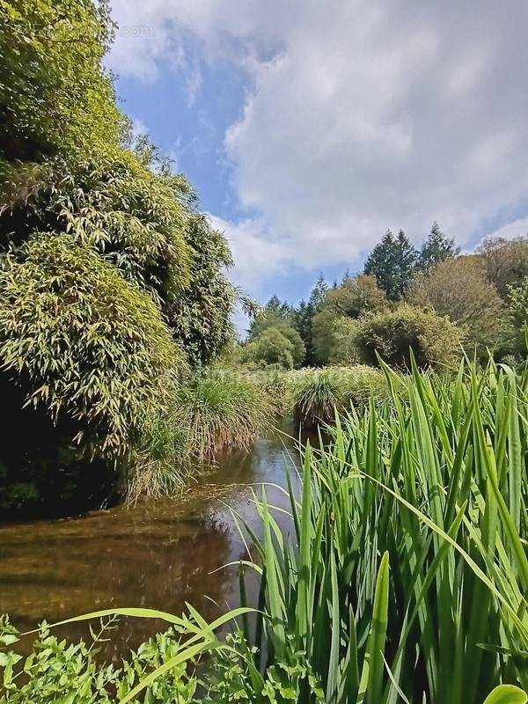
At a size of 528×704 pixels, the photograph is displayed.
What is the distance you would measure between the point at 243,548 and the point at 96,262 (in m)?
2.49

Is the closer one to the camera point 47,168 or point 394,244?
point 47,168

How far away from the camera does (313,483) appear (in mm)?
1489

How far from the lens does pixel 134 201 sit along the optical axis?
365cm

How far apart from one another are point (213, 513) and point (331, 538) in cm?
284

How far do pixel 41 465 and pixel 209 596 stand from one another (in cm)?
212

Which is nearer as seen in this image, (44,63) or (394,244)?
(44,63)

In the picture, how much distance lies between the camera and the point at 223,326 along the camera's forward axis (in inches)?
225

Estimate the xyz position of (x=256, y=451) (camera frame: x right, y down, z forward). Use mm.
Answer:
(-117, 1542, 5891)

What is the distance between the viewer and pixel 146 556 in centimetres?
252

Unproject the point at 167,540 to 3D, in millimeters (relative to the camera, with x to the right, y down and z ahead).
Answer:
(-705, 1380, 2766)

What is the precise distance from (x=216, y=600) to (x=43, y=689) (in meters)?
1.48

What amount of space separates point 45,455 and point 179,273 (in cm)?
221

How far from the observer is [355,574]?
0.80 meters

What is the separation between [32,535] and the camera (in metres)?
2.77

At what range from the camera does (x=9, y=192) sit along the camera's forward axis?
320 centimetres

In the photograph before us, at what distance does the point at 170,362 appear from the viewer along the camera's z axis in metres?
3.37

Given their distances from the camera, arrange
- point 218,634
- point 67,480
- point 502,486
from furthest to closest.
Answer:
1. point 67,480
2. point 218,634
3. point 502,486

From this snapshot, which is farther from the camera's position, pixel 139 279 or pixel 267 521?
pixel 139 279

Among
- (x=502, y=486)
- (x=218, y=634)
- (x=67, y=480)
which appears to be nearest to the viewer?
(x=502, y=486)

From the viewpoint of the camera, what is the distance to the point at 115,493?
139 inches

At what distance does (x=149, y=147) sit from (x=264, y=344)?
18185 mm

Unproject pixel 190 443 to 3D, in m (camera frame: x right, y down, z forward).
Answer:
(-0.88, 1.09, 4.54)
